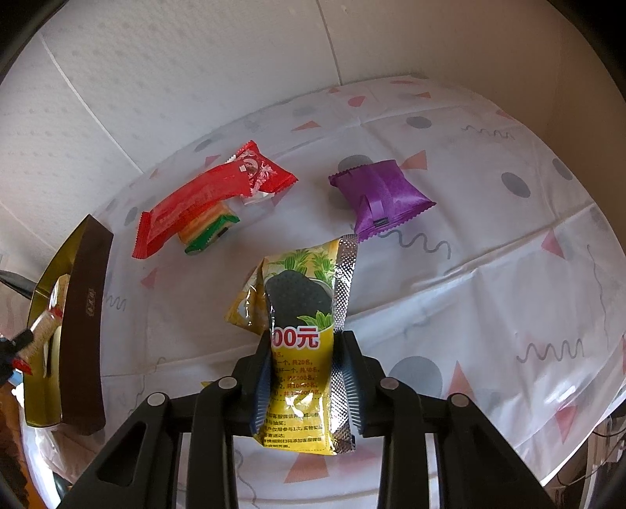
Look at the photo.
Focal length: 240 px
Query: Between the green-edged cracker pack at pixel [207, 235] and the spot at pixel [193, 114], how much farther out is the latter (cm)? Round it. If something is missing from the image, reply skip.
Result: 11 centimeters
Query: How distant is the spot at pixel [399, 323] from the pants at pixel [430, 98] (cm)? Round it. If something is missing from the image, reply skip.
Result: skip
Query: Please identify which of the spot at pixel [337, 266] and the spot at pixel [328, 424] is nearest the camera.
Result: The spot at pixel [328, 424]
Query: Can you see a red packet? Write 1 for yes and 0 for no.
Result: 1
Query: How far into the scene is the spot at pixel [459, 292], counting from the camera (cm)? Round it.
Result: 12 centimeters
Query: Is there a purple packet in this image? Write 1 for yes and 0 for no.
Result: 1
